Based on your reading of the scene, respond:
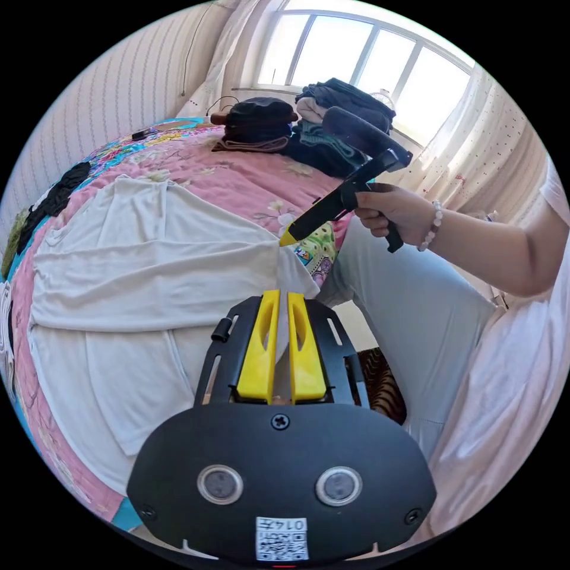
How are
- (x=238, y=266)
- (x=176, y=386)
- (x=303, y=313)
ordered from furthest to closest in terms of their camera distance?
(x=238, y=266) > (x=176, y=386) > (x=303, y=313)

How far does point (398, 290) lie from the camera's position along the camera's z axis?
274 mm

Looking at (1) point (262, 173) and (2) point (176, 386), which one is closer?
(2) point (176, 386)

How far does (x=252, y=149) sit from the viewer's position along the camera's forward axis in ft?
1.755

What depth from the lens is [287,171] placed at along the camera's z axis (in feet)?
1.569

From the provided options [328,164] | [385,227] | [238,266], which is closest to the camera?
[385,227]

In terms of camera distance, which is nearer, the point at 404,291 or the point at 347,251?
the point at 404,291

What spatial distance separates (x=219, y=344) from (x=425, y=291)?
12.08 inches

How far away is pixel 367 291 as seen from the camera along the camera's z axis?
0.352 meters

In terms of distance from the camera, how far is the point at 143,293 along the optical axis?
187 millimetres

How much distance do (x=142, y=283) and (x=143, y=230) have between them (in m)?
0.119

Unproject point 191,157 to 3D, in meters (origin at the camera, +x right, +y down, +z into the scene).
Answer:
(-0.362, -0.498, 0.446)

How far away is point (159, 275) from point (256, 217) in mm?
214

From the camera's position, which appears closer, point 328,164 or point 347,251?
point 347,251

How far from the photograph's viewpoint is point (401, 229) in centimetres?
19.0

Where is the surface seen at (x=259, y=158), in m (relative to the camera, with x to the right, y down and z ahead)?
(-0.106, -0.485, 0.501)

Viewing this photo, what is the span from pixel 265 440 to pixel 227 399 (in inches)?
0.91

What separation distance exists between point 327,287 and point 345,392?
508mm

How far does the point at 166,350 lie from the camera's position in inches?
6.71

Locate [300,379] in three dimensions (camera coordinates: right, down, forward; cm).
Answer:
(0.5, 3.8, 6.5)

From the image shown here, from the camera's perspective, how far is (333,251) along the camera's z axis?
0.404 meters

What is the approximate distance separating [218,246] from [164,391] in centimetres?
22.7

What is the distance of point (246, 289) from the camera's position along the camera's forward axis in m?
0.241
